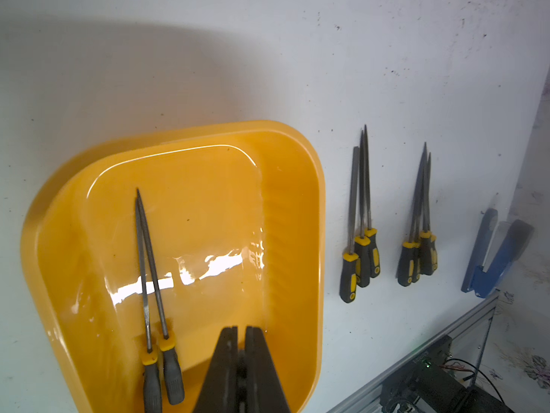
Input: Tell me the distance between the camera and pixel (x=470, y=118). Report lengths in centimetres. Leave out the unit.
Output: 40
Input: what is distance of pixel (x=21, y=316) to the camera
Report lengths in centimetres. Leave out the unit.
Output: 15
Input: quick q: pixel (x=465, y=406) under 80 centimeters from the cam? Reply YES or NO.
Output: YES
Input: From the camera, how far is pixel (x=287, y=322) (centimetres)? Leave out the unit.
Output: 25
Input: What distance separates pixel (x=377, y=233) from the camera (centimetres)? Leave out the unit.
Output: 35
Input: Does the camera see pixel (x=452, y=54) at a greater distance than pixel (x=224, y=183)? Reply YES or NO.
Output: YES
